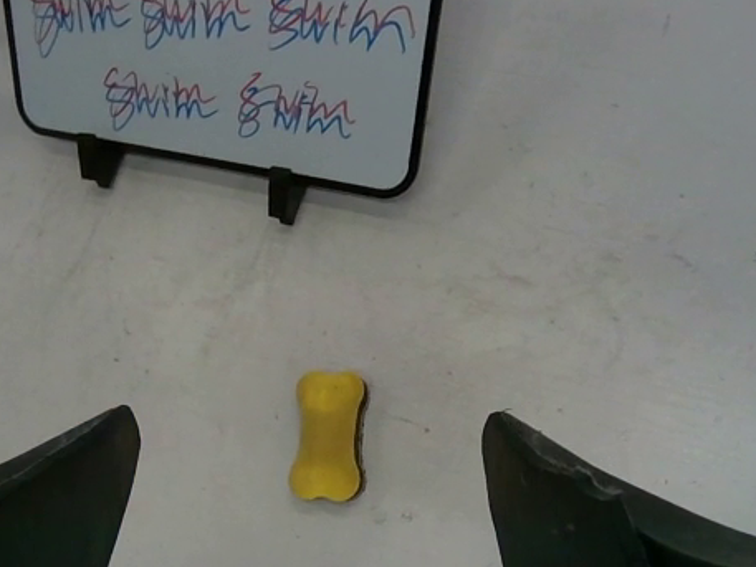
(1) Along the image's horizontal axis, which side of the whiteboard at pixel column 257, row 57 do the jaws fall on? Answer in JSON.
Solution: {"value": "right"}
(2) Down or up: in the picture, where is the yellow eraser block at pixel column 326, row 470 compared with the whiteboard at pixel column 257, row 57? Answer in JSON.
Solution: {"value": "down"}
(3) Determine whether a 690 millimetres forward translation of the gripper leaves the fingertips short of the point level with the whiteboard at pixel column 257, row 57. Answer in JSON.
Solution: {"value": false}
